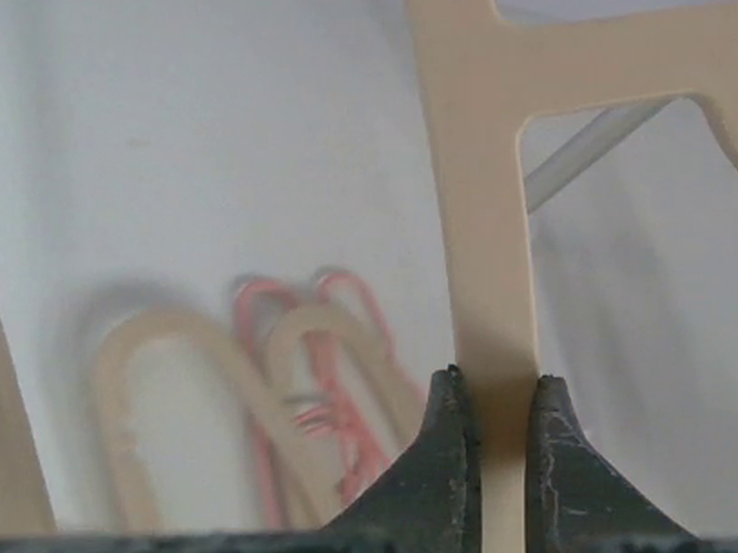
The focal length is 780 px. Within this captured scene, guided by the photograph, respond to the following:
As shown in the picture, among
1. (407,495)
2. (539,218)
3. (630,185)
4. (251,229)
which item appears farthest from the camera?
(630,185)

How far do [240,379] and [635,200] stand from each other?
0.437 metres

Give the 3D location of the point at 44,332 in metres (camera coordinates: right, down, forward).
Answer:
(-0.170, 0.031, 0.456)

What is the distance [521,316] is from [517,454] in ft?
0.102

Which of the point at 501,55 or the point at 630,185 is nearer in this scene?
the point at 501,55

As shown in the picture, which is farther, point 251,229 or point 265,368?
point 251,229

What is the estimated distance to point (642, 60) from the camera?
12.1 centimetres

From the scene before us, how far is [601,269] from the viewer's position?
666 mm

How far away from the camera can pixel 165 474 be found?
1.467 ft

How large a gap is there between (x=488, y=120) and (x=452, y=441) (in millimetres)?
52

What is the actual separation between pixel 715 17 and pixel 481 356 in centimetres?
6.7

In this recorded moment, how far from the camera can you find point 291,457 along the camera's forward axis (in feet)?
1.538

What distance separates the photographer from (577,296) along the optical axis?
639 millimetres

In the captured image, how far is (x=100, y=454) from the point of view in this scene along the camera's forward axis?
0.439 m

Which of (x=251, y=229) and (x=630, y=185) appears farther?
(x=630, y=185)

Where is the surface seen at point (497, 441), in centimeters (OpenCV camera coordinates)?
(1.8, 2.3, 10.5)

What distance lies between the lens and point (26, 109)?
0.511m

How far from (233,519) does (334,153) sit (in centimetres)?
27.4

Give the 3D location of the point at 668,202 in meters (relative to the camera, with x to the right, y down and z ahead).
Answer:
(0.302, -0.076, 0.752)

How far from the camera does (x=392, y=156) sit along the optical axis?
619mm

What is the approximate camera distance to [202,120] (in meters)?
0.560

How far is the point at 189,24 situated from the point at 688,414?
499 mm

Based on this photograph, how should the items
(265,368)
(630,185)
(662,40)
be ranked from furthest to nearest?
(630,185)
(265,368)
(662,40)
